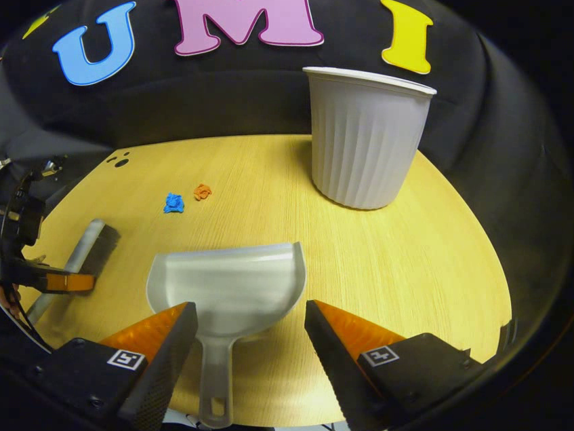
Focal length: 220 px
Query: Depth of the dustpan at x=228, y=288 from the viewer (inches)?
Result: Roughly 10.1 in from the viewpoint.
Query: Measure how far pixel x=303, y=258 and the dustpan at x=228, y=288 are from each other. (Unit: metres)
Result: Roughly 0.107 m.
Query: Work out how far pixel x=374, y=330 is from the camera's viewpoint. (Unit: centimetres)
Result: About 10.4 cm from the camera.
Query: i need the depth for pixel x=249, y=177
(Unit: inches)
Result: I'd estimate 17.9 in.
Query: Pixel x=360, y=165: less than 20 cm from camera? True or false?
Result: false
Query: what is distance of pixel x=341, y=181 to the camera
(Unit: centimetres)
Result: Looks like 34.8 cm.
